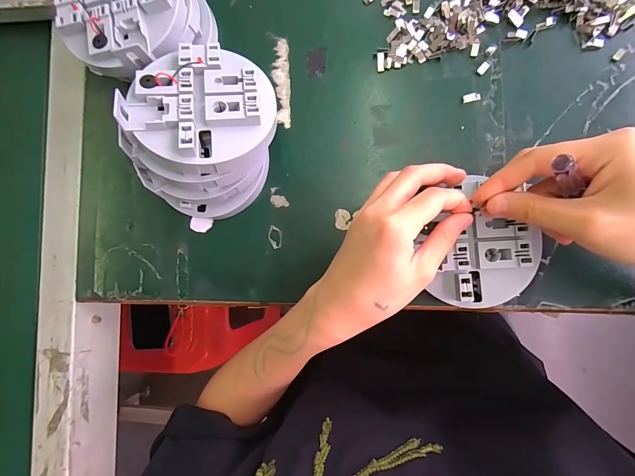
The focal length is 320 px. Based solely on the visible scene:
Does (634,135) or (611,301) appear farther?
(611,301)

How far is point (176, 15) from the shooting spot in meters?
0.261

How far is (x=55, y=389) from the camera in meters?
0.301

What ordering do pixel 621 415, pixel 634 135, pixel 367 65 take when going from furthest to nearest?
pixel 621 415
pixel 367 65
pixel 634 135

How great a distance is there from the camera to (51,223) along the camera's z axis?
0.314m

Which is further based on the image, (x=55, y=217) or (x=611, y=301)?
(x=55, y=217)

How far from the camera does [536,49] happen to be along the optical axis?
0.272 metres

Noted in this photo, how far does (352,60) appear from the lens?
290 mm

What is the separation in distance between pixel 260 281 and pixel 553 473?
23.5cm

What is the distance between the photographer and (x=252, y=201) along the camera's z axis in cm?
29.0

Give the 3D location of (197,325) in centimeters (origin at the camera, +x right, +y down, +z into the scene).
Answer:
(-22.3, 16.3, 59.8)

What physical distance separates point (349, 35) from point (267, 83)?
4.28 inches

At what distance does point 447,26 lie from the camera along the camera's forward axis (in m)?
0.277

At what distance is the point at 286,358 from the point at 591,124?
311 millimetres

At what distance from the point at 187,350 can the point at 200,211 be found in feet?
1.334

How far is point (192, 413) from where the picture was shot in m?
0.303

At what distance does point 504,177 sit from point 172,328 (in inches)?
22.50

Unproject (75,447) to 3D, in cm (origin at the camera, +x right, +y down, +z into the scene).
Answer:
(-22.8, 19.7, 30.3)

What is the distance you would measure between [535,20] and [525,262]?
206mm

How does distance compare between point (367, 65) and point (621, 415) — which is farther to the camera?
point (621, 415)

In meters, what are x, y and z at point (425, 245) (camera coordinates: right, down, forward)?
(0.076, 0.005, 0.224)

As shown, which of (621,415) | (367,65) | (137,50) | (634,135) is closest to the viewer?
(634,135)

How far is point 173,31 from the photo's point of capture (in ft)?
0.866
